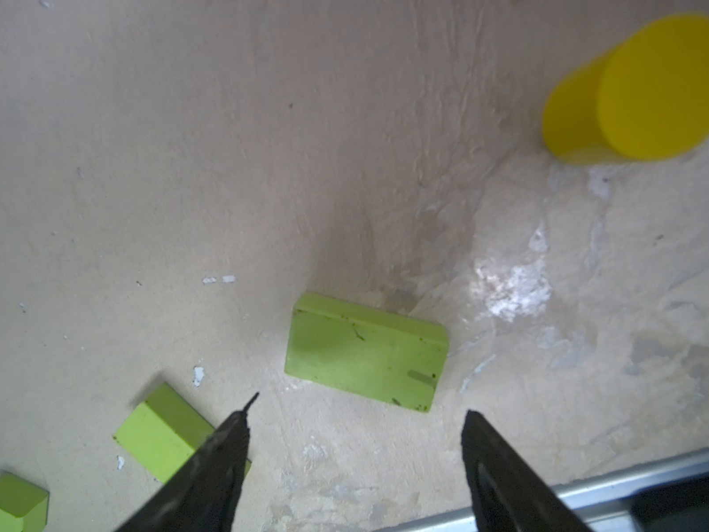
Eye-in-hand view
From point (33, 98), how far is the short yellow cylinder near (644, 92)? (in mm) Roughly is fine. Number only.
209
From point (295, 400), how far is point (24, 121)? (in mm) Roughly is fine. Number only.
163
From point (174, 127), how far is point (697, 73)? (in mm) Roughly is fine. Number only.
158
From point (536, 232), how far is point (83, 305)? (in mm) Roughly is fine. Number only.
204
